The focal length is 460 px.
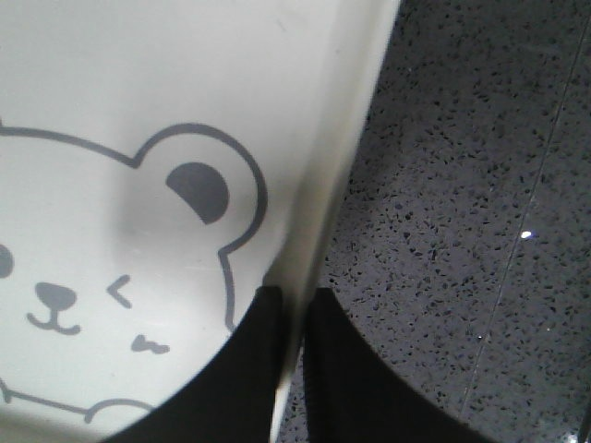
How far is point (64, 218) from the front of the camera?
0.129 meters

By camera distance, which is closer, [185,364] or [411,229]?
[185,364]

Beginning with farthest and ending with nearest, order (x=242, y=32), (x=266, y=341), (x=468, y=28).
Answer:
(x=468, y=28)
(x=242, y=32)
(x=266, y=341)

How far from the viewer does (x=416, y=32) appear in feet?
0.670

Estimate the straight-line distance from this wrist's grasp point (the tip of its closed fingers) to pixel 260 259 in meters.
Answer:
0.020

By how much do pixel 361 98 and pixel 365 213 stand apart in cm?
9.3

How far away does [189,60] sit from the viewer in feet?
0.387

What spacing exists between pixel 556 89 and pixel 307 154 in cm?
14.0

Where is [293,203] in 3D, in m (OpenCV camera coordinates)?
(-0.001, -0.001, 0.125)

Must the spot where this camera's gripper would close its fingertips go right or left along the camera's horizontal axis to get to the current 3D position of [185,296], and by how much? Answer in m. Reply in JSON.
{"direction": "left", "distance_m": 0.032}

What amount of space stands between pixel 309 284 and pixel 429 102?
119 mm

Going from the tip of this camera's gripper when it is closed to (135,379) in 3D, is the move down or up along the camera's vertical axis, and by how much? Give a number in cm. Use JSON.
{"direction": "down", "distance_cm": 2.3}

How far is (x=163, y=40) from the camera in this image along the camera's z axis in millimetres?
117

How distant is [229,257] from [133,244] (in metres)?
0.027

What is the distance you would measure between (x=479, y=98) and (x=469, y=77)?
1.0 centimetres

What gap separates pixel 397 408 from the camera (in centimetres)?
6.7

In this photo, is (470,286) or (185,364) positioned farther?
(470,286)

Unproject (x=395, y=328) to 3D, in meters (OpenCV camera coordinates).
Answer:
(0.046, 0.057, 0.216)

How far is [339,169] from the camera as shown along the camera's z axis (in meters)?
0.126

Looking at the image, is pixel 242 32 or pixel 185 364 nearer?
pixel 242 32

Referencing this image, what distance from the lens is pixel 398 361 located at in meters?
0.217

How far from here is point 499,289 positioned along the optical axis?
0.691ft

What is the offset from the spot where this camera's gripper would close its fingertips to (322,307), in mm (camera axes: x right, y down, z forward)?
(6, -7, -17)

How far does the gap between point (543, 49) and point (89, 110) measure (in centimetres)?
18.5

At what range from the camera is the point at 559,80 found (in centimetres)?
20.2

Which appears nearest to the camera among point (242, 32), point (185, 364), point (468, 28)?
point (242, 32)

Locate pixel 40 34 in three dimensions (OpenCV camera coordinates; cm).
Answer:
(-6.5, -4.4, 11.8)
